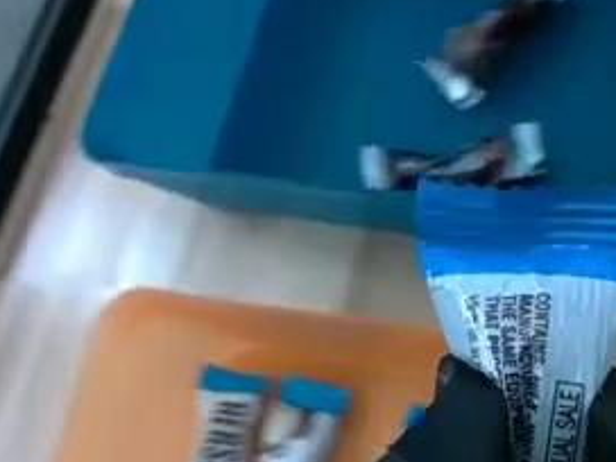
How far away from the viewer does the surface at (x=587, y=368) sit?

8.6 cm

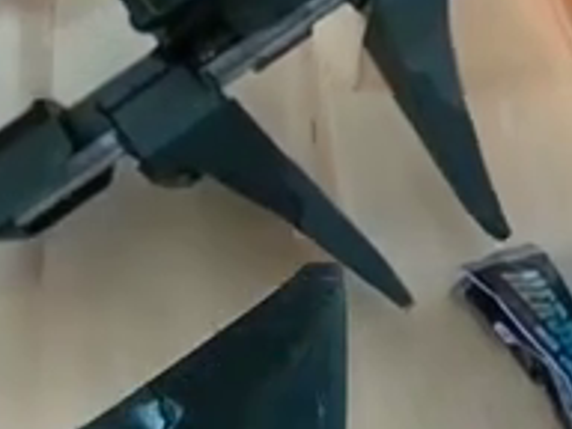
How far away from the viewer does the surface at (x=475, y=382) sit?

26.5 cm

